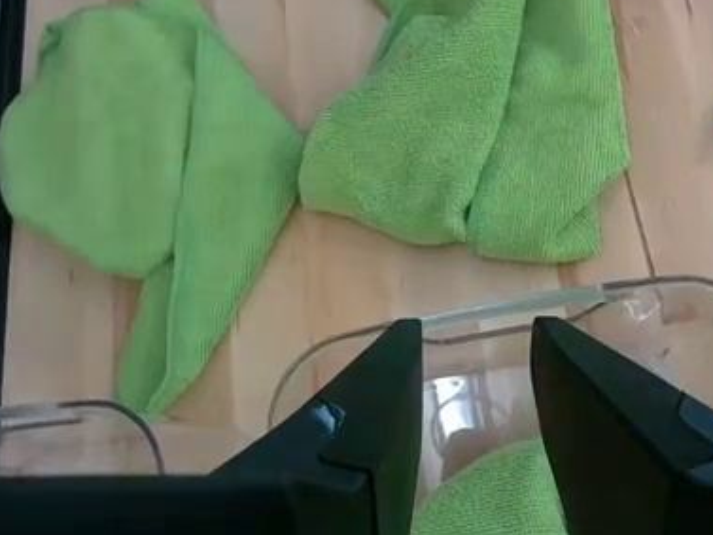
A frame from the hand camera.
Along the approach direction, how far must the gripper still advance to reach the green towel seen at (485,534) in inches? Close to 3.2 inches.
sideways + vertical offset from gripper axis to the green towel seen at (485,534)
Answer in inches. It's 0.3 inches right and 4.8 inches down.
